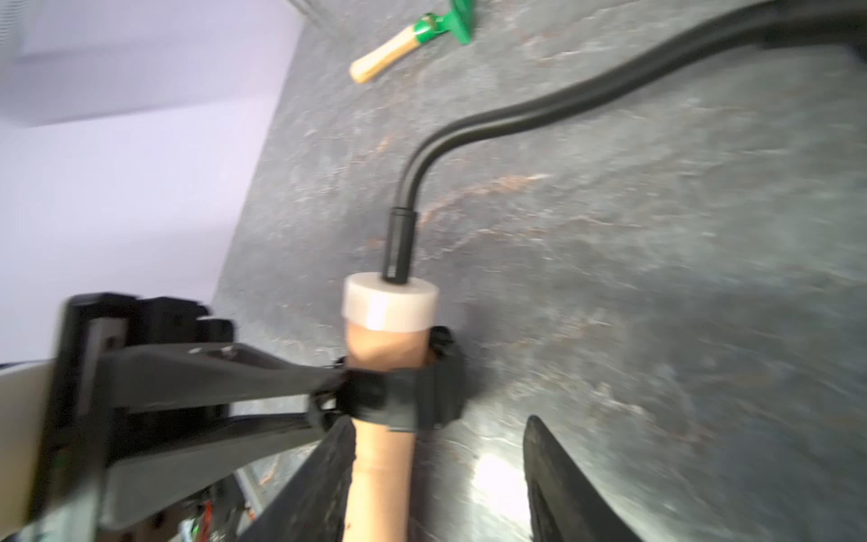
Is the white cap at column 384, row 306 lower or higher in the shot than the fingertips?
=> In the shot, the white cap at column 384, row 306 appears higher than the fingertips.
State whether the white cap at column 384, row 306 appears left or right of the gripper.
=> Horizontally, the white cap at column 384, row 306 is offset from the gripper to the left.
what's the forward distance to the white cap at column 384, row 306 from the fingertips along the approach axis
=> Ignoring sideways offset, the white cap at column 384, row 306 is ahead of the fingertips along the gripper's axis by 5.2 cm.
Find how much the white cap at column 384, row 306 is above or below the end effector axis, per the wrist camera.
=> In the tool frame, the white cap at column 384, row 306's up/down displacement from the approach line is 1.1 cm up.
